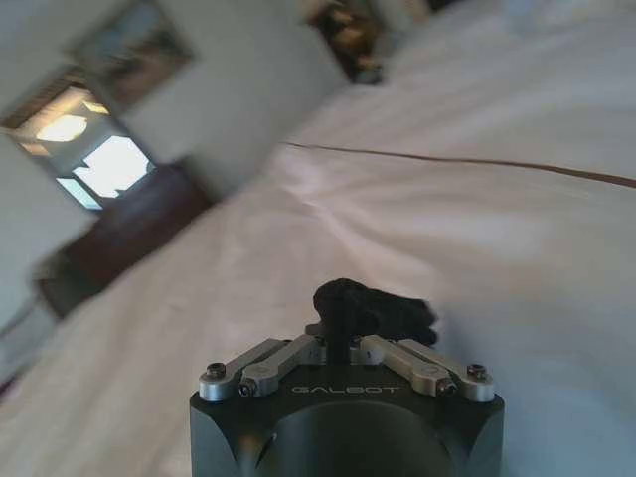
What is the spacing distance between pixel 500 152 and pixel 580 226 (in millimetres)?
127

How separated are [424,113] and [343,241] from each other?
0.214 meters

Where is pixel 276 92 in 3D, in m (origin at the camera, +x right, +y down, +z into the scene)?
(-0.314, -1.306, 3.381)

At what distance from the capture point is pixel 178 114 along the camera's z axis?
128.83 inches

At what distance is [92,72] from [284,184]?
280.9cm

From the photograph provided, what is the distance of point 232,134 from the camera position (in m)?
3.408

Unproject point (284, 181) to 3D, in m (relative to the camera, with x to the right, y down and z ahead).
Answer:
(-0.080, -0.175, 1.112)

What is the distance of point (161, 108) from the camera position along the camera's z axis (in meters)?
3.232

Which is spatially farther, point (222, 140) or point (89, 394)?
point (222, 140)

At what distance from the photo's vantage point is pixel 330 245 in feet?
2.099

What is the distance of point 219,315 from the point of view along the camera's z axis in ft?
2.218

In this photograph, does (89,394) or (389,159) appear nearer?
(389,159)

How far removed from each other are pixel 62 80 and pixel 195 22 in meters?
1.132

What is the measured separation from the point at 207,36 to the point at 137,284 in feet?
8.623

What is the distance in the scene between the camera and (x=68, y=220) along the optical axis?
331.2 cm

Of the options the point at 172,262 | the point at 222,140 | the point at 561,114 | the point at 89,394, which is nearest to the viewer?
the point at 561,114

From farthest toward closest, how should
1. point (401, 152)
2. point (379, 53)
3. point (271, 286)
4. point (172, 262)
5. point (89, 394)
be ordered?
point (379, 53)
point (172, 262)
point (89, 394)
point (271, 286)
point (401, 152)

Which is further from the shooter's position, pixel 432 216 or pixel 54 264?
pixel 54 264

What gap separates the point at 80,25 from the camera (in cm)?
294.5

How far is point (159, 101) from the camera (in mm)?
3213

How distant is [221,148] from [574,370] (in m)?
3.475

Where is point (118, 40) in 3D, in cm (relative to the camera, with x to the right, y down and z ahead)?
(-152.0, -158.9, 302.2)

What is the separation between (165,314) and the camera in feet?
2.818
